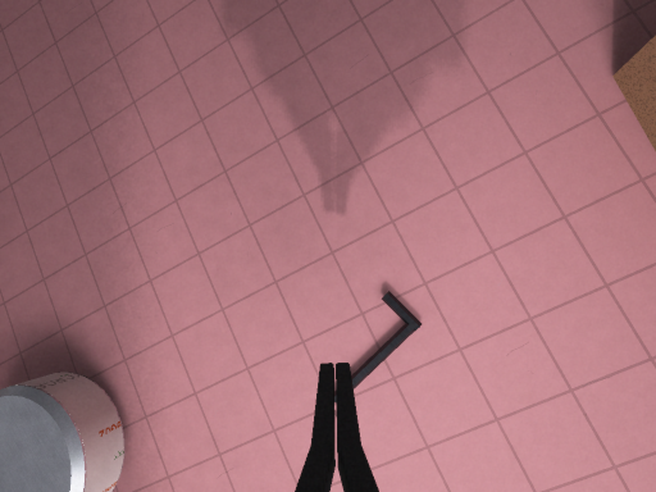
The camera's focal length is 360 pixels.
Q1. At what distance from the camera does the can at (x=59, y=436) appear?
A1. 18.6 centimetres

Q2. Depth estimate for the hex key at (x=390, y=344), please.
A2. 18.2 centimetres

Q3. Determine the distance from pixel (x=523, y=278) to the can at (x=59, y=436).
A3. 24.7 centimetres

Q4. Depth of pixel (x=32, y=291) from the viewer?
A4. 23.9 centimetres

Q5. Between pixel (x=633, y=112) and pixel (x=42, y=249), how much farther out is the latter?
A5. 7.2 centimetres

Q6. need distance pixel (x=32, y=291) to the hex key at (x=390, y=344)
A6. 23.4 centimetres

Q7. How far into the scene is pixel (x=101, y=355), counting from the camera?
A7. 22.4 centimetres

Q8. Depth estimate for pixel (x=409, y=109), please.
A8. 19.2 centimetres

